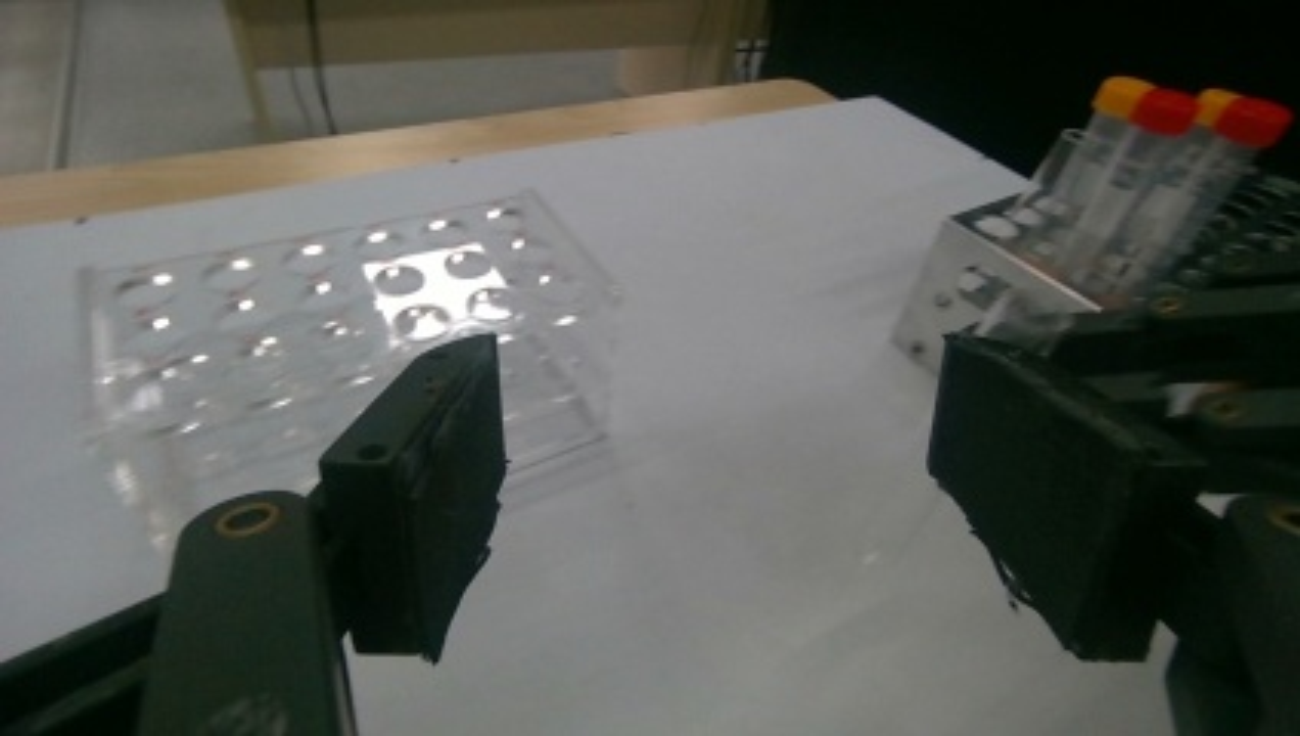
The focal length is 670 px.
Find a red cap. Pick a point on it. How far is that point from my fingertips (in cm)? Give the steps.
Where the fingertips would meet: at (708, 379), depth ≈ 11.2 cm
Red cap: at (1252, 124), depth ≈ 25.8 cm
Ahead = object depth − fingertip depth = 25.8 − 11.2 = 14.6 cm
Right of the fingertips ≈ 22.5 cm
Down from the fingertips ≈ -9.7 cm
Total distance = √(ahead² + right² + down²) = √(14.6² + 22.5² + (-9.7)²) = 28.5 cm
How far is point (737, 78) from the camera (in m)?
1.870
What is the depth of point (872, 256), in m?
0.408
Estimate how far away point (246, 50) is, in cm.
131.5
